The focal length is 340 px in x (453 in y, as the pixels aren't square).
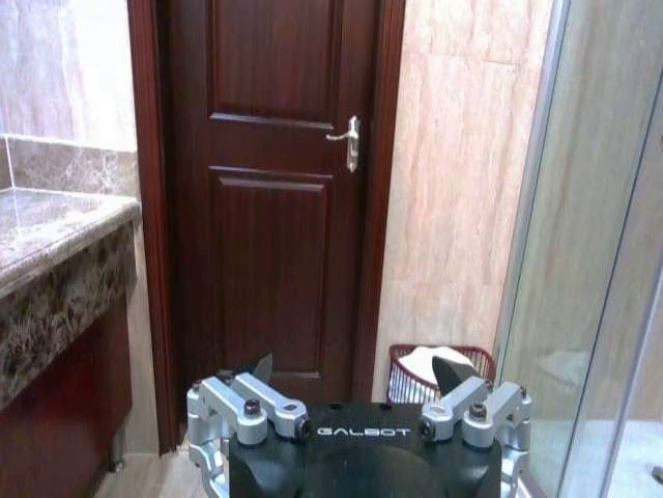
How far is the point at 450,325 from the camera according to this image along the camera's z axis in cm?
132.6

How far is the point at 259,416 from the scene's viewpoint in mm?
134

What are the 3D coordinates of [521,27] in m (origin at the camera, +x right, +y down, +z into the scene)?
(0.624, -0.565, 1.123)

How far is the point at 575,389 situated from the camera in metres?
1.000

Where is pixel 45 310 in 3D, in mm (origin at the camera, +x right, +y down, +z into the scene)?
(-624, 94, 721)

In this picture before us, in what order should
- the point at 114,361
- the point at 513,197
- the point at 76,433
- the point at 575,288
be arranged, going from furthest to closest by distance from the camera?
the point at 513,197 → the point at 114,361 → the point at 575,288 → the point at 76,433

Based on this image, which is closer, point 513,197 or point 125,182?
point 125,182

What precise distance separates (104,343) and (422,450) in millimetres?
1201

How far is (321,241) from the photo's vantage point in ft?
4.283

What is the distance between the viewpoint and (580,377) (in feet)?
3.222

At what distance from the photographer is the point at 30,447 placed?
0.756m

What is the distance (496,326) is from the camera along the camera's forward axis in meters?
1.345

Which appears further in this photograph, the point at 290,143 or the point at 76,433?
the point at 290,143

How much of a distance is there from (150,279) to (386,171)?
2.803ft

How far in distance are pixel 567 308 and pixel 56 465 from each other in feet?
4.846

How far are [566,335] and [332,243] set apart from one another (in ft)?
2.667

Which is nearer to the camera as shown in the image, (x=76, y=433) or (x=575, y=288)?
(x=76, y=433)

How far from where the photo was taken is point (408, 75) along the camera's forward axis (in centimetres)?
111.8

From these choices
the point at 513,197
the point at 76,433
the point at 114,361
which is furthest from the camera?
the point at 513,197

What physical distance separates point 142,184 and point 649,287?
1.450 meters

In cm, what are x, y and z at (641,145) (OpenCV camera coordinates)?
(77.2, -20.2, 84.6)

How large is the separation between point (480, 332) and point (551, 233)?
0.389m

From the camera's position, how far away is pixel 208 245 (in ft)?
4.150
